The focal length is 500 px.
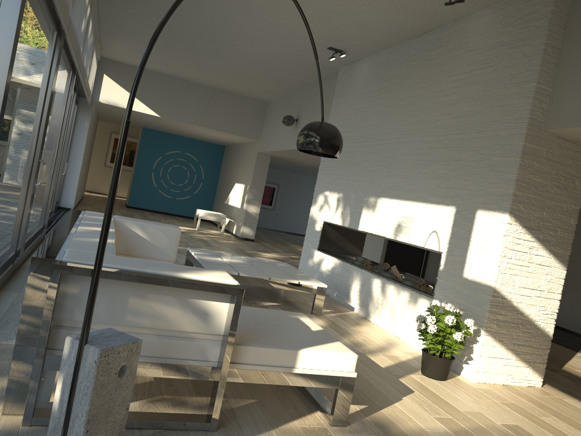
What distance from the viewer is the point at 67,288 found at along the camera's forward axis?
2026mm

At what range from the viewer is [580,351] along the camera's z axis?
5.88m

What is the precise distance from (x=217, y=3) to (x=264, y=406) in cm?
454

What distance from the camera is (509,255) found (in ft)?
12.4

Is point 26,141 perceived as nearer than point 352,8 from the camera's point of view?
Yes

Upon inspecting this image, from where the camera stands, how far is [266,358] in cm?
235

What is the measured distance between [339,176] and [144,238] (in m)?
3.15

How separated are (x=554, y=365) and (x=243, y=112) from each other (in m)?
7.81

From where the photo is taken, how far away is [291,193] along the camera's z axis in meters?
16.2

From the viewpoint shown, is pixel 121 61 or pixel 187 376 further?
pixel 121 61

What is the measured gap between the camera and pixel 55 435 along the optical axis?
64.5 inches

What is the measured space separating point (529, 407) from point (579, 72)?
2361mm

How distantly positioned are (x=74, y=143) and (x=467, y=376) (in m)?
8.50

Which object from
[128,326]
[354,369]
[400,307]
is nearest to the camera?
[128,326]

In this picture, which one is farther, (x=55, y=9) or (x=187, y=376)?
(x=55, y=9)

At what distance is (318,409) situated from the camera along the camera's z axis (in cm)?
265

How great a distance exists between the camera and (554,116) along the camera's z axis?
3.70 metres

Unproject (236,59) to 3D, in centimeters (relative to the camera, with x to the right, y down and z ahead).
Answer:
(-84, -237, 785)

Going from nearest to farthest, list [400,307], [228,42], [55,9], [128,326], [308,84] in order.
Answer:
[128,326] → [55,9] → [400,307] → [228,42] → [308,84]

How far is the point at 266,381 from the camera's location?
92.8 inches

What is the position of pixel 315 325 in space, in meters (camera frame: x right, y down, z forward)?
(0.14, 0.67, 2.95)

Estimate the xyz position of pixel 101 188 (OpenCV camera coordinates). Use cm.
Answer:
(-630, -78, 1679)

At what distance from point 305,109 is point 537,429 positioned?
6507mm
